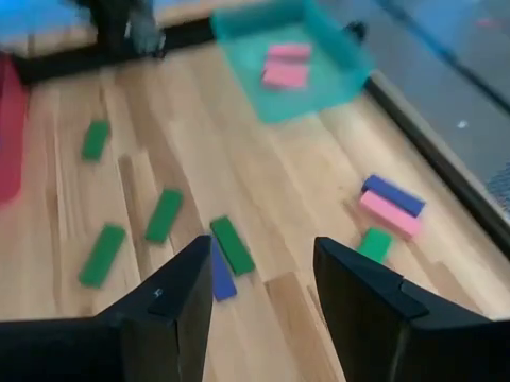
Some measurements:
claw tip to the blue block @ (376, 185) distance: 37.4 cm
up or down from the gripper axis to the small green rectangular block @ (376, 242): down
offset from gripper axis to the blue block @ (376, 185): right by 16.4 cm / down by 9.2 cm
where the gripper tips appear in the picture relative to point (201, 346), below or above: above
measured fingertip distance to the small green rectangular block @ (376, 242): 32.9 cm
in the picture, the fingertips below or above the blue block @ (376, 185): below
